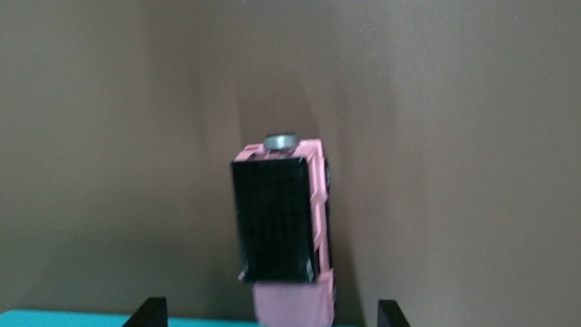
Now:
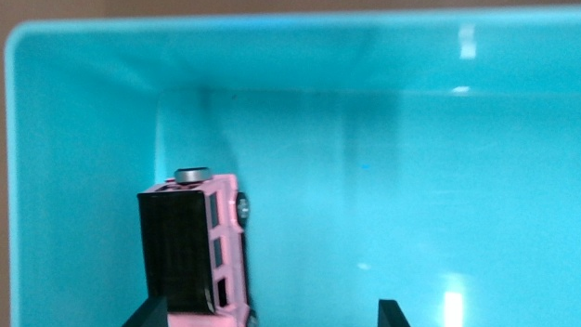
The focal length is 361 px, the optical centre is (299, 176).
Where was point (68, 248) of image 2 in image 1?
out of view
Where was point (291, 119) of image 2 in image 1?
out of view
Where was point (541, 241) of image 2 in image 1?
out of view
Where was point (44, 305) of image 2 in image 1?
out of view
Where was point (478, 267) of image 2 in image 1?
out of view
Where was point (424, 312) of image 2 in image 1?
out of view
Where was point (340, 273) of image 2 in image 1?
out of view
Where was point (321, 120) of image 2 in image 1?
out of view
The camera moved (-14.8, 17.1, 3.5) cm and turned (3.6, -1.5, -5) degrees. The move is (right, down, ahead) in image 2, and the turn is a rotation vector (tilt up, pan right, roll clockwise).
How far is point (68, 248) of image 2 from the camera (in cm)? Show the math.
Same point in image 1: out of view, so can't triangulate
Depth by eye ≈ 19.0 cm
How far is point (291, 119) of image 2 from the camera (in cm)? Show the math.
Same point in image 1: out of view, so can't triangulate
Depth by eye ≈ 23.3 cm
